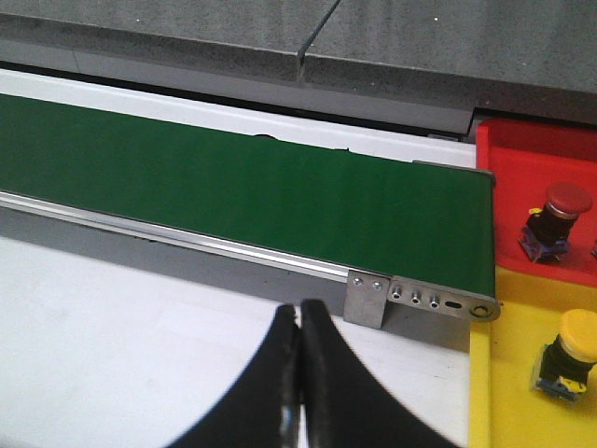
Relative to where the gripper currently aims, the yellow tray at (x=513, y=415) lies 15.7 centimeters right and 18.9 centimeters down.
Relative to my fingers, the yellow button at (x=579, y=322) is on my right.
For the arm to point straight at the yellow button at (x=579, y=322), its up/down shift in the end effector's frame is 10.8 centimeters down.
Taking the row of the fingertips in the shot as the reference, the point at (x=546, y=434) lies below it.
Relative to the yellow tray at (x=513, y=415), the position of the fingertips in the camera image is higher.
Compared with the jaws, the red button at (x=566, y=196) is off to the right.
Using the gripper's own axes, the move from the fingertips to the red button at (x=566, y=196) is 23.0 centimeters right, 5.6 centimeters down and 28.5 centimeters forward.
